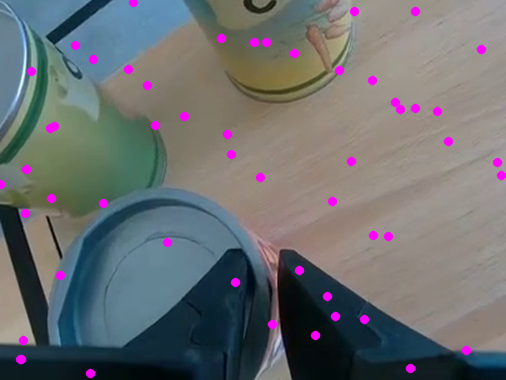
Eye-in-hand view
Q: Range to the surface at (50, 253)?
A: 8.4 inches
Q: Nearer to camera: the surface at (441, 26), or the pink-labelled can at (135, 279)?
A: the pink-labelled can at (135, 279)
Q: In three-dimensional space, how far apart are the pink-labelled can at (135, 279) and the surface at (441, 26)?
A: 6.7 inches
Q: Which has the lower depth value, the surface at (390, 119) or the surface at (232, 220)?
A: the surface at (232, 220)
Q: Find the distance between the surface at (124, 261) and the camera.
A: 4.5 inches
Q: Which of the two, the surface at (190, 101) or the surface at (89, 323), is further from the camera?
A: the surface at (190, 101)
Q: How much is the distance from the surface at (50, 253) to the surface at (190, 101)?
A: 4.4 inches
